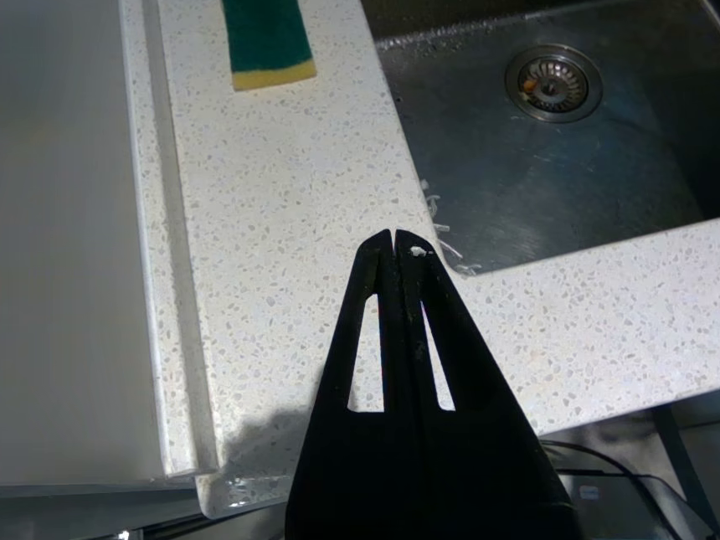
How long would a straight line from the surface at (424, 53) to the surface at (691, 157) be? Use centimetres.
34.1cm

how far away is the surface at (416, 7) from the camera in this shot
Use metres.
0.642m

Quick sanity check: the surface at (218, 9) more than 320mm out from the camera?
yes

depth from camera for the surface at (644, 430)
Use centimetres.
106.3cm

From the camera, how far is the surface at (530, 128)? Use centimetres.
65.3cm

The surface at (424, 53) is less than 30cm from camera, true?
no

